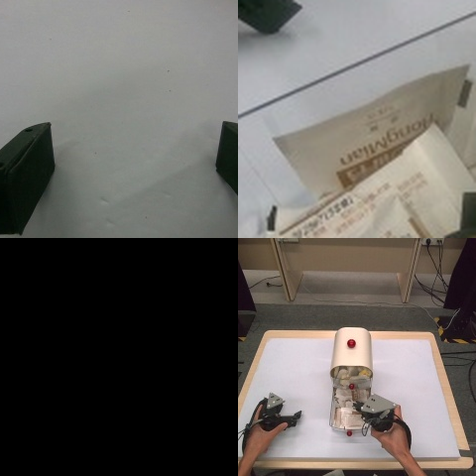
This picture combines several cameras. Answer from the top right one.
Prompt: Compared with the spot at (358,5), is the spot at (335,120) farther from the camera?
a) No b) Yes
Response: a

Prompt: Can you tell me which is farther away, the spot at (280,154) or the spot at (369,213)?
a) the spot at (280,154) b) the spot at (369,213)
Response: a

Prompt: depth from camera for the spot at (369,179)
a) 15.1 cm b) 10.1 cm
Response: a

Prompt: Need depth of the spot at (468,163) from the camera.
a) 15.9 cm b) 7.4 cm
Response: a

